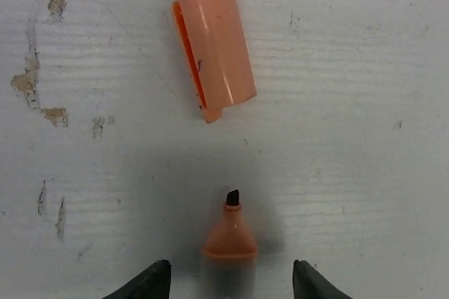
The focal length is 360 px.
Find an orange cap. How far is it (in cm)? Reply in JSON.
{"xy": [206, 14], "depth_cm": 10.8}
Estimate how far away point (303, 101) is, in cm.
14.1
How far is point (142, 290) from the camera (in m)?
0.110
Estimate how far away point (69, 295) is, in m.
0.154
